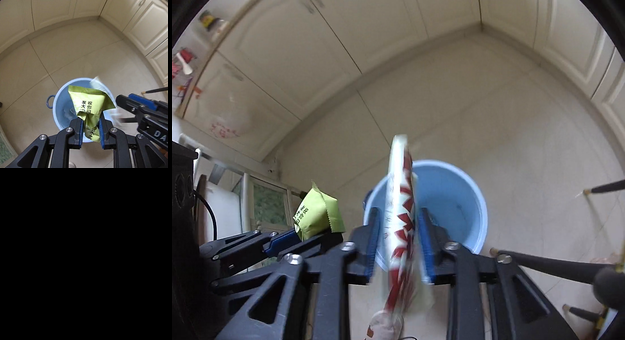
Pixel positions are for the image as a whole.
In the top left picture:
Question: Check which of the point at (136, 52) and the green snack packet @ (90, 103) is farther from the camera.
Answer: The point at (136, 52).

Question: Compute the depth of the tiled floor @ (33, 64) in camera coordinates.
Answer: 68.7 cm.

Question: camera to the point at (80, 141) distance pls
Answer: 6.8 cm.

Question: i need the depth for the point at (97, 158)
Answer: 51.9 cm.

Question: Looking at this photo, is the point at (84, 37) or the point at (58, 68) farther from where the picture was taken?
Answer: The point at (84, 37).

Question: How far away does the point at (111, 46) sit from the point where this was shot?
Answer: 94.3 cm.

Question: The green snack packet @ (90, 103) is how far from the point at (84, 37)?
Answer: 96.6 cm.

